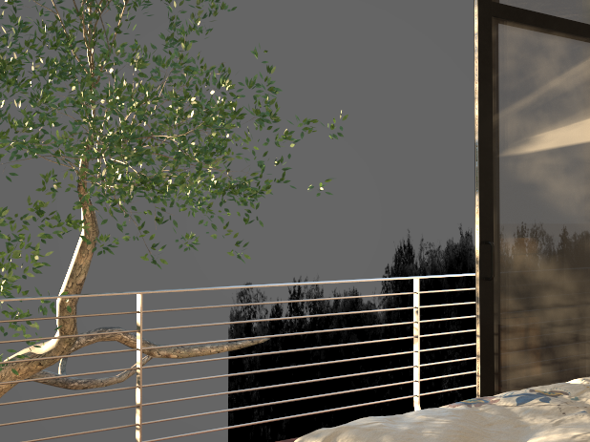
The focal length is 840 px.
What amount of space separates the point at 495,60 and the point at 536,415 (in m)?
1.97

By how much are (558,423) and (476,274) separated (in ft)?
5.27

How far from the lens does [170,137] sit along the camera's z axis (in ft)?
23.5

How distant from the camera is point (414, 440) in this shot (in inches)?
73.5

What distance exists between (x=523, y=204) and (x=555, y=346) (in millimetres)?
686

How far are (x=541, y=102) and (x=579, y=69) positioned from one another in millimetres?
341

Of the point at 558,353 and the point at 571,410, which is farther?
the point at 558,353

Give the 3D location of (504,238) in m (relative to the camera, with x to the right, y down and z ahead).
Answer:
(0.92, 0.08, 3.65)

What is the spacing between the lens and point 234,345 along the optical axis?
453 inches

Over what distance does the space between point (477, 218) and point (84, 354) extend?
179 centimetres

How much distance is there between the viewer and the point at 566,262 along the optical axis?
3888 millimetres

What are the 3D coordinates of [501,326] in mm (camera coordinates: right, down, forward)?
(904, 460, 3638)

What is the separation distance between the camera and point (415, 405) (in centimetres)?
478

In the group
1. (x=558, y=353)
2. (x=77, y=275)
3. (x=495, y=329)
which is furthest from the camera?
(x=77, y=275)

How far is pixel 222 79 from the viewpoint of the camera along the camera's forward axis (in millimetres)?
7131

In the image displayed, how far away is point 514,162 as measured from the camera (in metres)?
3.69

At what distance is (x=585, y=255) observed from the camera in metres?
3.97

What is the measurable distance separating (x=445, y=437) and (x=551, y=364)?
2129 millimetres

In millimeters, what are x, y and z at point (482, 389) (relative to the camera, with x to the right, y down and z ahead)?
(800, 722, 3564)

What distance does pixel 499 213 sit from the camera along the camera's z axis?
11.9ft

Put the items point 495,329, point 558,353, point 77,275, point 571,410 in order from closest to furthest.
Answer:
point 571,410 → point 495,329 → point 558,353 → point 77,275

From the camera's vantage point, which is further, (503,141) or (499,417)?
(503,141)

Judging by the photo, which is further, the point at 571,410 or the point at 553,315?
the point at 553,315
